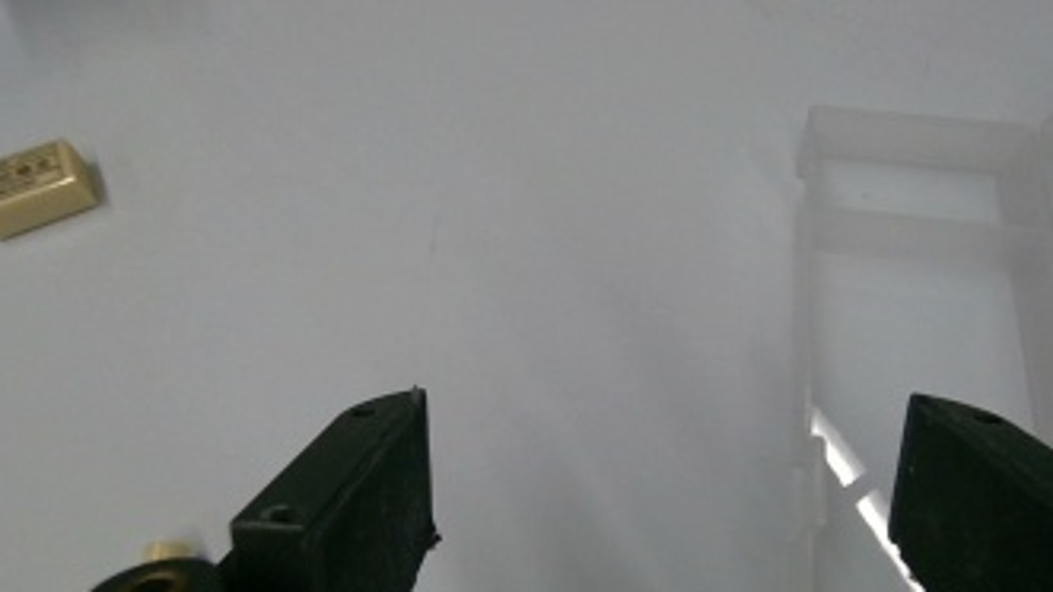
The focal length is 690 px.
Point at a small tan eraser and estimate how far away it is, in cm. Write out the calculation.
Location: (27, 186)
Opposite edges: (19, 151), (43, 223)
Apparent size = sqrt((43 - 19)**2 + (223 - 151)**2) = 76 px
True size ~ 2.5 cm
Distance from the camera = focal length * true size / apparent size = 690 * 2.5 / 76 = 22.7 cm
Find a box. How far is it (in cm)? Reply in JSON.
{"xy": [1035, 240], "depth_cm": 22.2}
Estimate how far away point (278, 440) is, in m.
0.19
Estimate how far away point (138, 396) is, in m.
0.20
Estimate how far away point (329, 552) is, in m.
0.07
